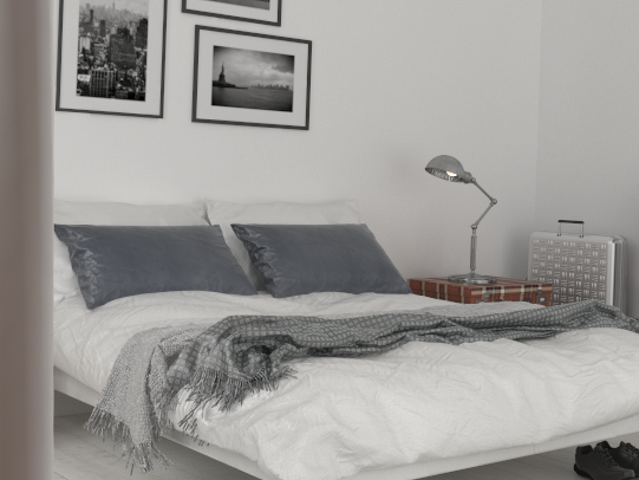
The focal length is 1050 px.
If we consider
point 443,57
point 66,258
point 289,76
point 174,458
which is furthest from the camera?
point 443,57

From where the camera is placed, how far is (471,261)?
19.1 ft

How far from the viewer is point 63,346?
160 inches

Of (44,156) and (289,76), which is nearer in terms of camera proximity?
(44,156)

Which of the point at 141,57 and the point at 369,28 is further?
the point at 369,28

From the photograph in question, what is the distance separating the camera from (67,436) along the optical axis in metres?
4.42

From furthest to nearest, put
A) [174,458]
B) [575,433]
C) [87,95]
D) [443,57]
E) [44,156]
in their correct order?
[443,57] > [87,95] > [174,458] > [575,433] > [44,156]

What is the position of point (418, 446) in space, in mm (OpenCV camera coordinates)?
(289, 597, 3074)

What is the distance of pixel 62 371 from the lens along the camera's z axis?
14.0 feet

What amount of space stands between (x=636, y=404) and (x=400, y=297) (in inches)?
53.8

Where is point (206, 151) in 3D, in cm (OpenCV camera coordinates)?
(-57, -45, 530)

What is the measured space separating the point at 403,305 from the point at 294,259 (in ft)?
2.05

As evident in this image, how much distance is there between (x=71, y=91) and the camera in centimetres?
484

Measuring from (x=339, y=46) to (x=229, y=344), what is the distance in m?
2.94

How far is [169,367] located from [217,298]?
957mm

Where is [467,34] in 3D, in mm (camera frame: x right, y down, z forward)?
(909, -1261, 6356)

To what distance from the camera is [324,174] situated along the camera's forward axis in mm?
5762

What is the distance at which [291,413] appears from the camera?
2.94 m

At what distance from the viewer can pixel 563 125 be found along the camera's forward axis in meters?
6.62

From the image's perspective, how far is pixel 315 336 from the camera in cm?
339

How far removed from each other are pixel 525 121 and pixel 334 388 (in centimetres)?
407

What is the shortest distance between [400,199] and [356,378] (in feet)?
10.1

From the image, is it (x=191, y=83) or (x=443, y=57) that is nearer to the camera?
(x=191, y=83)
